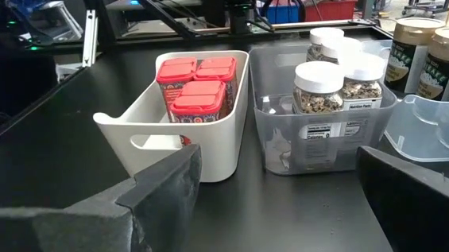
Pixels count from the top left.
### How far ahead along the tool axis is the white-top jar at (338, 48) from the TCP? Report lengths in centimetres. No need to be exact. Digits only.
20

### For alignment with the red square-topped jar at (198, 106), would you move the gripper left or right?
left

### How far away is the white-topped jar at (319, 75) from the hand's fingertips? Report lengths in centimetres. No need to be exact. Digits only.
14

### Horizontal alignment with the red-top jar at (217, 68) requires moving which way, left or right?
left

### State whether the white-top jar at (338, 48) appears left or right of the gripper.
right

### In the gripper's camera frame: up or down to point at the white-top jar at (338, 48)?
up

### How far must the jaws travel forward to reach the level of the red square-topped jar at (198, 106)? Report lengths in centimetres. No need to be exact. Digits only.
14

